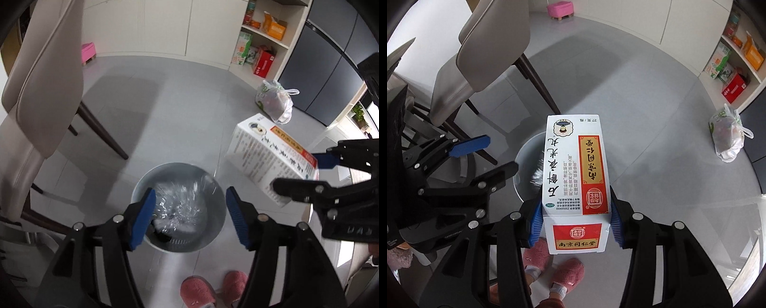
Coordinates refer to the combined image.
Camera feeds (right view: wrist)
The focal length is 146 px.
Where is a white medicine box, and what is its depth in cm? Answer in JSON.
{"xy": [574, 166], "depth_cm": 10.3}
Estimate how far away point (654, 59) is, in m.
0.836
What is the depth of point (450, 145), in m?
0.119
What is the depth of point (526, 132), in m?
0.704
